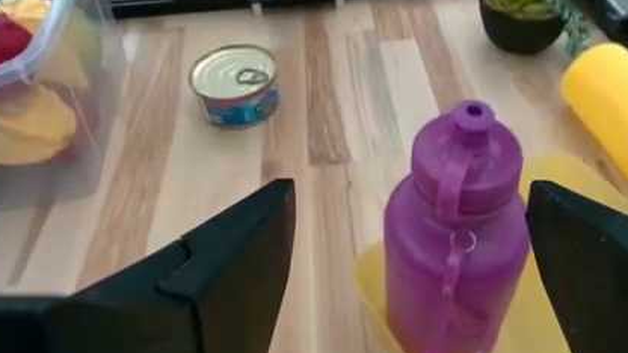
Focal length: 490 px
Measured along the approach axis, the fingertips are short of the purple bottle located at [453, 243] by 9 centimetres.
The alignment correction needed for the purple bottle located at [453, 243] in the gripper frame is 3 centimetres right and 7 centimetres down.
